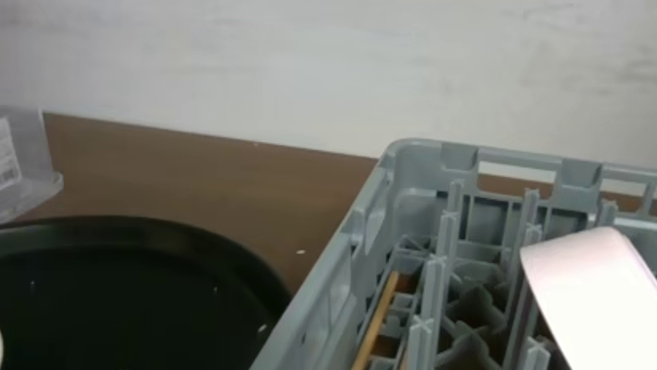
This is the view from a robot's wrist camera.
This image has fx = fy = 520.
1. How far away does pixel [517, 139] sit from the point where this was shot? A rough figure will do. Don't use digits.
fifty-nine centimetres
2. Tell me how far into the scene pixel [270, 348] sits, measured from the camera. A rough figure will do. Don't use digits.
twenty-one centimetres
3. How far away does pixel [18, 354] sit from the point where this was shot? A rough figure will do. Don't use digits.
thirty-five centimetres
